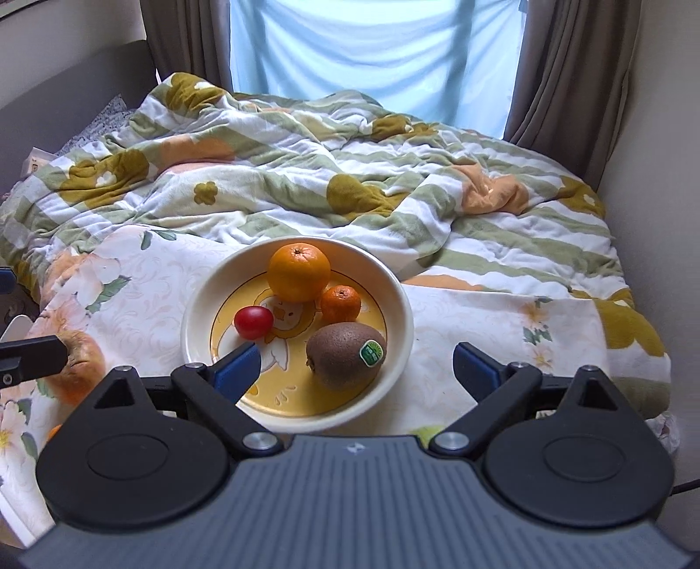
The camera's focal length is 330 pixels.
In a largest-first ranking, would it be wrong to place the red cherry tomato at (253, 323) ahead of the kiwi?
Yes

For a product photo, which of the kiwi or the red cherry tomato at (253, 323) would fit in the smaller light tent?
The red cherry tomato

